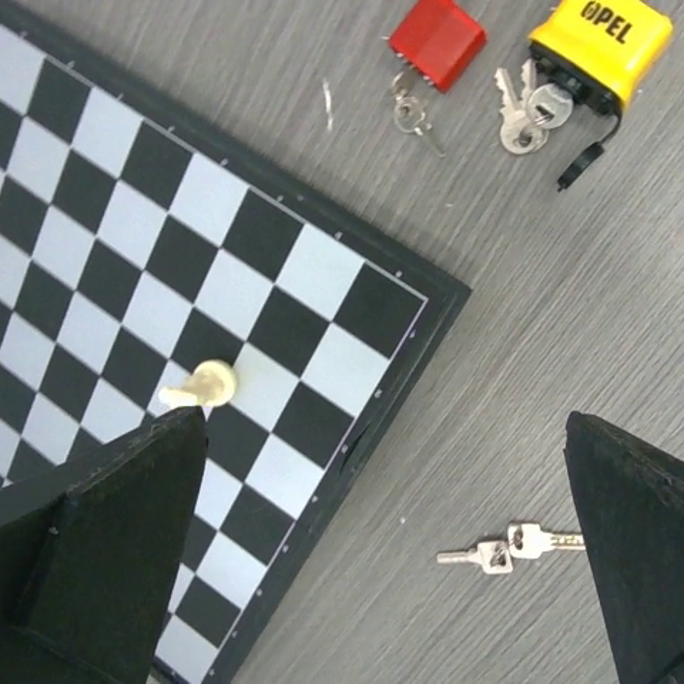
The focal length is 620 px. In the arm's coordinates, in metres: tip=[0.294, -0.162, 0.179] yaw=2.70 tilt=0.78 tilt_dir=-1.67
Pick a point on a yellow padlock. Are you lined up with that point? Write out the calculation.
Yellow padlock: at (597, 43)
Spot straight below the gripper: (493, 334)
Gap right in the picture ≈ 0.044 m
Gap up in the picture ≈ 0.122 m
Picture right, in the arm's axes = (cos(yaw), sin(yaw)) = (cos(2.70), sin(2.70)) = (-0.904, 0.427)
Picture up, in the arm's axes = (-sin(yaw), cos(yaw)) = (-0.427, -0.904)
Move = gap right * picture right + gap up * picture up = 0.044 * (-0.904, 0.427) + 0.122 * (-0.427, -0.904) = (-0.092, -0.091) m
Goal = tip + move = (0.294, -0.162) + (-0.092, -0.091) = (0.202, -0.253) m
Distance to move = sqrt((-0.092)^2 + (-0.091)^2) = 0.129 m
Lined up (within 0.02 m)? 0.129 >= 0.02, so no
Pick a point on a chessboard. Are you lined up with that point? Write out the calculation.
Chessboard: at (128, 255)
Spot straight below the gripper: (493, 334)
Gap right in the picture ≈ -0.196 m
Gap up in the picture ≈ 0.038 m
Picture right, in the arm's axes = (cos(yaw), sin(yaw)) = (cos(2.70), sin(2.70)) = (-0.904, 0.427)
Picture up, in the arm's axes = (-sin(yaw), cos(yaw)) = (-0.427, -0.904)
Move = gap right * picture right + gap up * picture up = -0.196 * (-0.904, 0.427) + 0.038 * (-0.427, -0.904) = (0.161, -0.118) m
Goal = tip + move = (0.294, -0.162) + (0.161, -0.118) = (0.455, -0.280) m
Distance to move = sqrt(0.161^2 + (-0.118)^2) = 0.200 m
Lined up (within 0.02 m)? 0.200 >= 0.02, so no
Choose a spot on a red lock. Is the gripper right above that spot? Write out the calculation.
Red lock: at (438, 39)
Spot straight below the gripper: (493, 334)
Gap right in the picture ≈ -0.023 m
Gap up in the picture ≈ 0.133 m
Picture right, in the arm's axes = (cos(yaw), sin(yaw)) = (cos(2.70), sin(2.70)) = (-0.904, 0.427)
Picture up, in the arm's axes = (-sin(yaw), cos(yaw)) = (-0.427, -0.904)
Move = gap right * picture right + gap up * picture up = -0.023 * (-0.904, 0.427) + 0.133 * (-0.427, -0.904) = (-0.036, -0.130) m
Goal = tip + move = (0.294, -0.162) + (-0.036, -0.130) = (0.258, -0.292) m
Distance to move = sqrt((-0.036)^2 + (-0.130)^2) = 0.135 m
Lined up (within 0.02 m)? 0.135 >= 0.02, so no
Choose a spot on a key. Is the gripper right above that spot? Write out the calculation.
Key: at (489, 556)
Spot straight below the gripper: (493, 334)
Gap right in the picture ≈ 0.001 m
Gap up in the picture ≈ -0.118 m
Picture right, in the arm's axes = (cos(yaw), sin(yaw)) = (cos(2.70), sin(2.70)) = (-0.904, 0.427)
Picture up, in the arm's axes = (-sin(yaw), cos(yaw)) = (-0.427, -0.904)
Move = gap right * picture right + gap up * picture up = 0.001 * (-0.904, 0.427) + (-0.118) * (-0.427, -0.904) = (0.049, 0.107) m
Goal = tip + move = (0.294, -0.162) + (0.049, 0.107) = (0.343, -0.055) m
Distance to move = sqrt(0.049^2 + 0.107^2) = 0.118 m
Lined up (within 0.02 m)? 0.118 >= 0.02, so no
